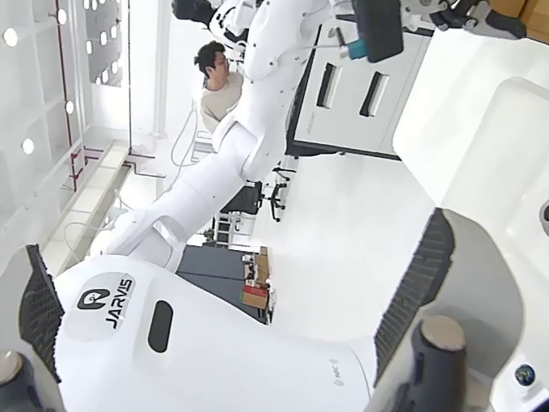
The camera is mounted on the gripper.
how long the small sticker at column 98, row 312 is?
8.6 centimeters
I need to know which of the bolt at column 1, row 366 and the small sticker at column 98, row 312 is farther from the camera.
the small sticker
